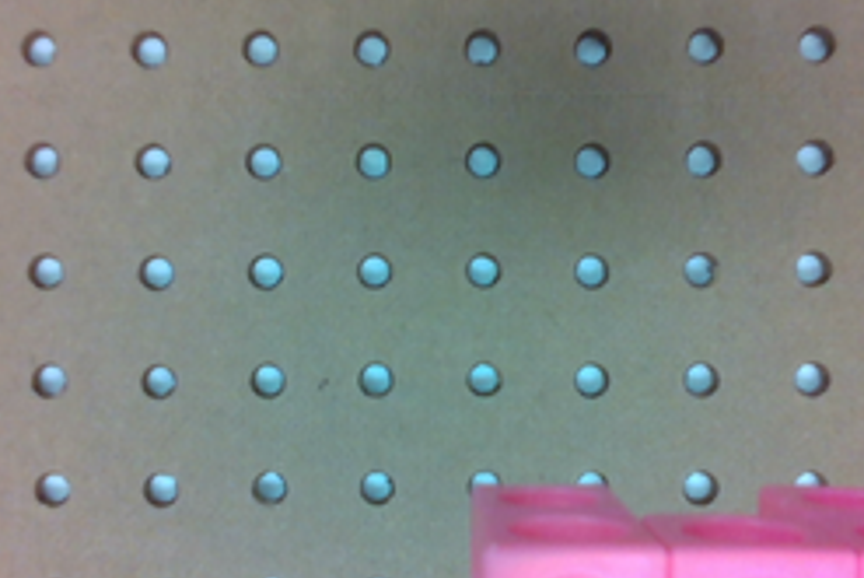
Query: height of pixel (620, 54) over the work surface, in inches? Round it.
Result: Roughly 0 in
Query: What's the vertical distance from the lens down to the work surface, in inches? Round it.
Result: Roughly 10 in
